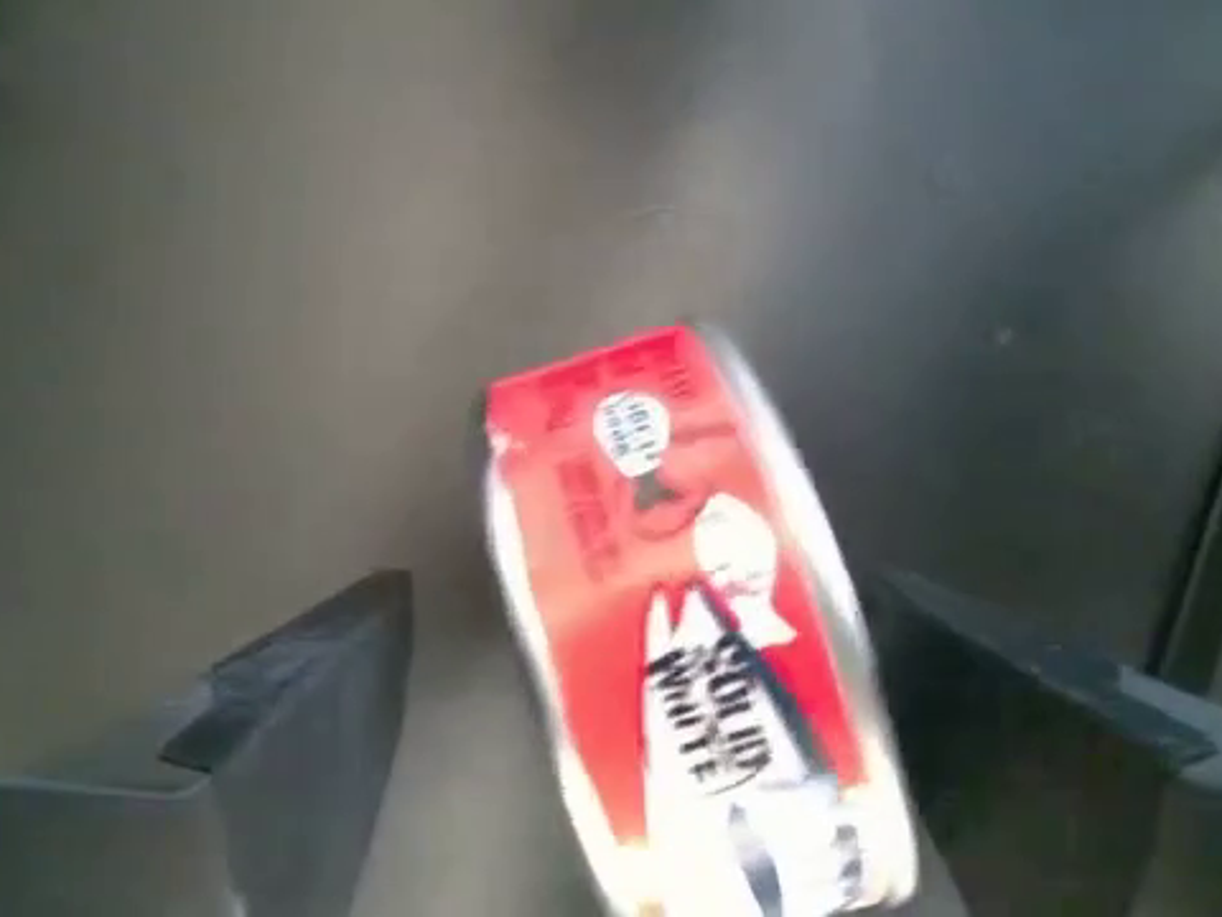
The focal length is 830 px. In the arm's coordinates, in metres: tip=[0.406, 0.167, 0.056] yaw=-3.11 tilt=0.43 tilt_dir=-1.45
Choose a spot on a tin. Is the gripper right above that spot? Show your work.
Tin: at (681, 612)
Where the gripper would land: (644, 599)
Offset right in the picture ≈ 0.002 m
Offset up in the picture ≈ 0.001 m
Picture right, in the arm's axes = (cos(yaw), sin(yaw)) = (cos(-3.11), sin(-3.11)) = (-1.000, -0.032)
Picture up, in the arm's axes = (-sin(yaw), cos(yaw)) = (0.032, -1.000)
Move = offset right * picture right + offset up * picture up = 0.002 * (-1.000, -0.032) + 0.001 * (0.032, -1.000) = (-0.002, -0.001) m
Target = tip + move = (0.406, 0.167) + (-0.002, -0.001) = (0.404, 0.166) m
Length of the move = sqrt((-0.002)^2 + (-0.001)^2) = 0.002 m
Lined up (within 0.02 m)? 0.002 < 0.02, so yes
